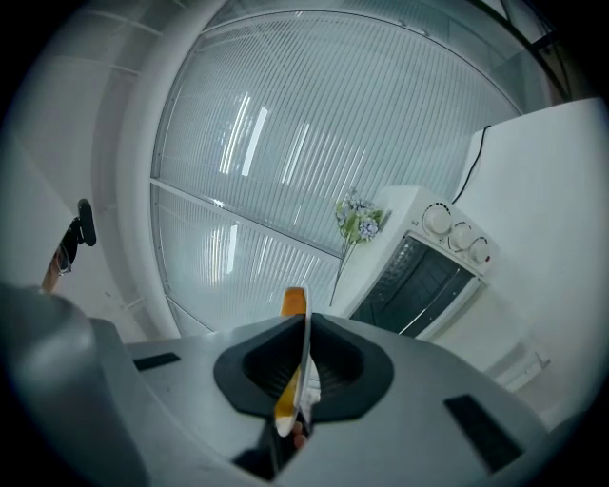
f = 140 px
Which has the larger distance to the camera, the spot at pixel (308, 115) or the spot at pixel (373, 284)?
the spot at pixel (308, 115)

What distance separates the microwave at pixel (422, 277) from the camera?
roughly 37.9 cm

In this image, is the spot at pixel (249, 116) over 90 cm away from the camera? (Y/N)
N

Find which of the spot at pixel (390, 250) and the spot at pixel (220, 173) lies farther from the camera.
the spot at pixel (220, 173)

dist the microwave at pixel (422, 277) to the spot at pixel (373, 284)?
roughly 27.4 cm

